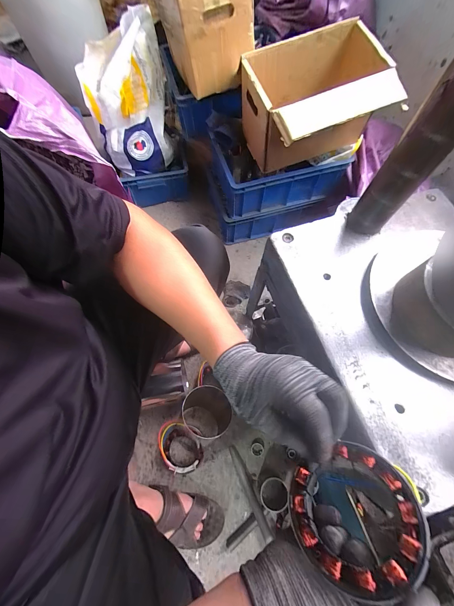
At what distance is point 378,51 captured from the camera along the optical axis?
0.656 meters

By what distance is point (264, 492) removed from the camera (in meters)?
0.698

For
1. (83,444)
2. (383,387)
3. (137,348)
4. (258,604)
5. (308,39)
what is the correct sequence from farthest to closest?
(308,39) → (137,348) → (383,387) → (83,444) → (258,604)

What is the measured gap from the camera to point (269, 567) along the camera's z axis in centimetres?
22.2

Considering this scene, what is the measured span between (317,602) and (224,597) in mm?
78

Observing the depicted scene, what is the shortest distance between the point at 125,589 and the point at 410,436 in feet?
1.345

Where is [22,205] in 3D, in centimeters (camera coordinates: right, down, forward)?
(-18.3, -8.7, 22.4)

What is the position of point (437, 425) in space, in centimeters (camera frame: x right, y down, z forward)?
(30.0, 17.4, 36.5)

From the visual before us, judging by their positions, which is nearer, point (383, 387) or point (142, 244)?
point (142, 244)

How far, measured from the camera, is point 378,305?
1.342 ft

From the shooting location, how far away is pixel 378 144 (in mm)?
812

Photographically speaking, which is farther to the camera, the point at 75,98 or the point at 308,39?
the point at 75,98

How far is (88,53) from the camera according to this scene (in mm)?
654

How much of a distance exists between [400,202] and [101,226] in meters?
0.448

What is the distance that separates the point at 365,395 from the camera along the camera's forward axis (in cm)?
37.7

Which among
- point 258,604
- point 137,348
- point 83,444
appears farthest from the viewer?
point 137,348

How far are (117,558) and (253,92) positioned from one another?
0.926 m

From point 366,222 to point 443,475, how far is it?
0.395m

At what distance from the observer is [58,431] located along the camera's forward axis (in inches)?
10.26

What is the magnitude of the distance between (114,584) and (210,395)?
46.7 centimetres

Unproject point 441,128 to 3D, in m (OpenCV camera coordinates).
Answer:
(0.261, -0.212, 0.309)

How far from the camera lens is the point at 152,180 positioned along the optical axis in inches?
37.14

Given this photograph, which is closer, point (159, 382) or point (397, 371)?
point (397, 371)
